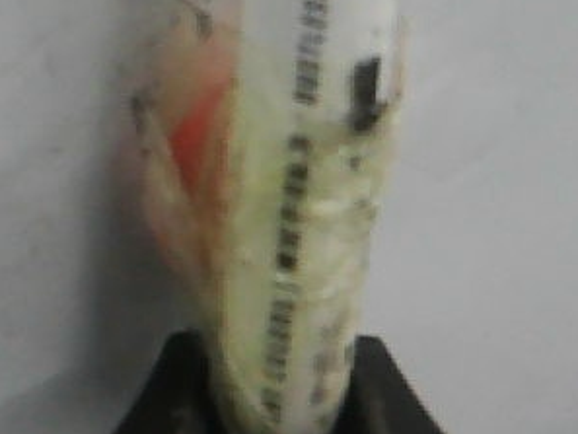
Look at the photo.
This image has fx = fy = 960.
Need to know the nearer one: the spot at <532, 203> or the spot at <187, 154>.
spot at <187, 154>
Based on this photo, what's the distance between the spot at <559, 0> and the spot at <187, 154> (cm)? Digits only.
5.9
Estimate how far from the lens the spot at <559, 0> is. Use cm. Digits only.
12.9
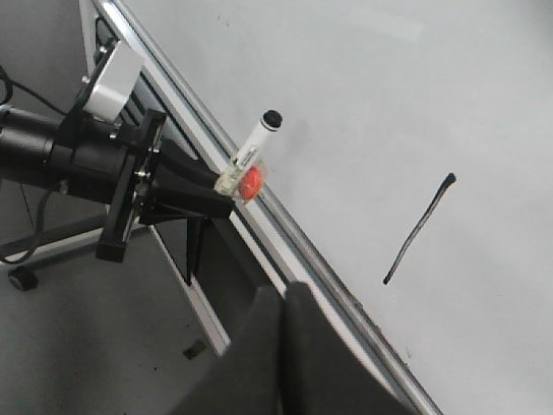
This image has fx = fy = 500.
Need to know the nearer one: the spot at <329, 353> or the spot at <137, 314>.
spot at <329, 353>
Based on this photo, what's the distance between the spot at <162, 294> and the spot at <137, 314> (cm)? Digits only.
8.2
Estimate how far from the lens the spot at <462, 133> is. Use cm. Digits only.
26.7
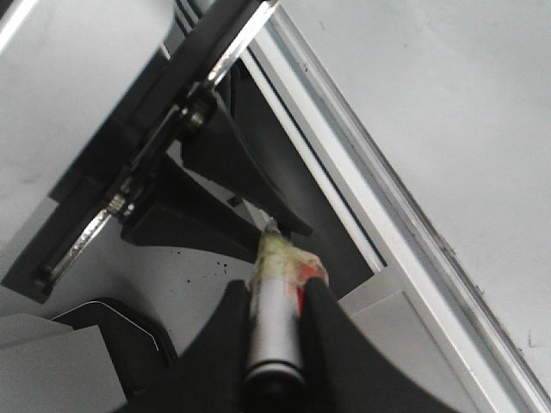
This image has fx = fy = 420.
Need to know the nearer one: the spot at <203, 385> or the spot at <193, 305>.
spot at <203, 385>
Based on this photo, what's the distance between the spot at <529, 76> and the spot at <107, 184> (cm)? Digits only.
15.3
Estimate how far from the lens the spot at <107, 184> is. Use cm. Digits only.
15.0
